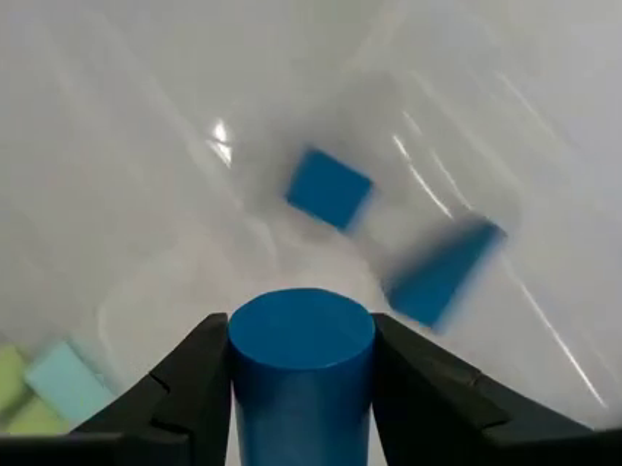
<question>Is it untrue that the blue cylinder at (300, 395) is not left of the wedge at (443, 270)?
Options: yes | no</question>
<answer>yes</answer>
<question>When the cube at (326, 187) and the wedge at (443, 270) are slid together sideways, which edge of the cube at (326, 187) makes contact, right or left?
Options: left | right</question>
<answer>right</answer>
